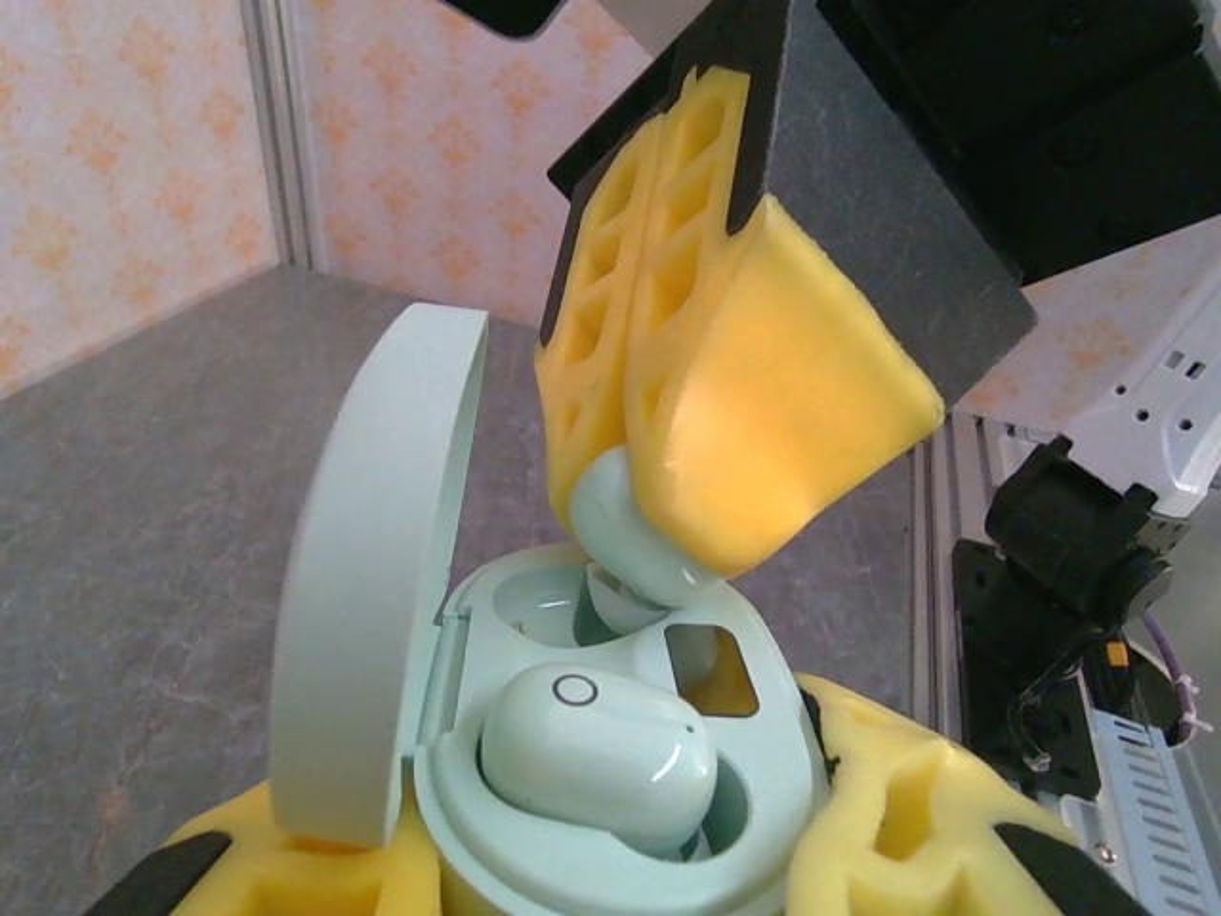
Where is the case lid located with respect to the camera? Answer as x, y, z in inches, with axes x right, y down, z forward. (-0.6, 0.2, 2.2)
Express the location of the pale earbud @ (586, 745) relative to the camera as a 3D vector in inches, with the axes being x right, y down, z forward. (0.0, 0.9, 2.4)
